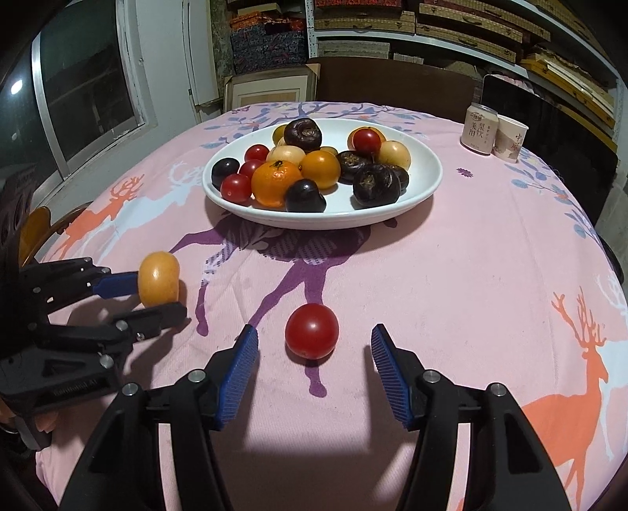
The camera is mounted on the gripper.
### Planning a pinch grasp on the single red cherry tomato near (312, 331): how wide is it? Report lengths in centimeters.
approx. 2.9 centimeters

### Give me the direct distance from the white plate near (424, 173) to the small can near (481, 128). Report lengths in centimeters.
approx. 24.3 centimeters

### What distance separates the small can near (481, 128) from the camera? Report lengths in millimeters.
approx. 299 millimeters

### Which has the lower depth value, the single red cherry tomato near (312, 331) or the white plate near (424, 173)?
the single red cherry tomato

